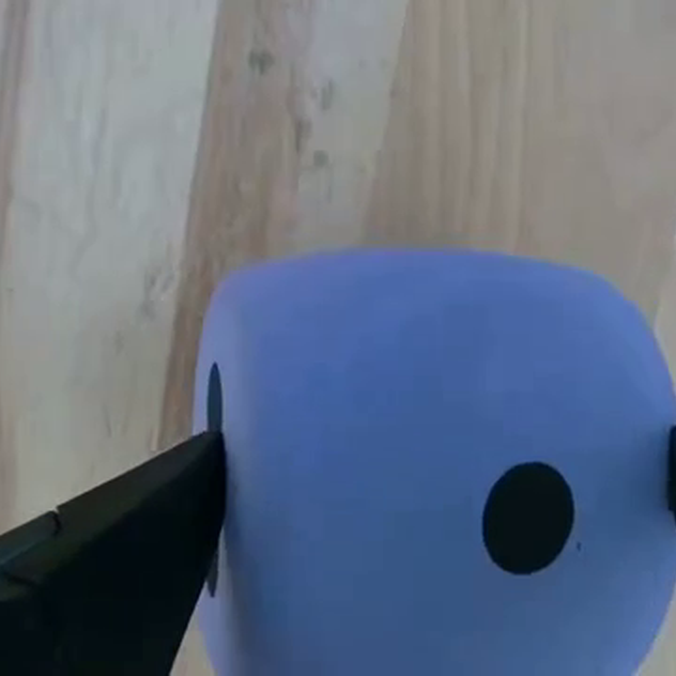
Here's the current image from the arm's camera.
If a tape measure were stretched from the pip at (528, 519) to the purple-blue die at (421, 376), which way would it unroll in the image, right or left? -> Left.
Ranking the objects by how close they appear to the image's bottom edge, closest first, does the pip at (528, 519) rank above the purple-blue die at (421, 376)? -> Yes.
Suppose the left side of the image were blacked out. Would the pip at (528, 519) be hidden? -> No.
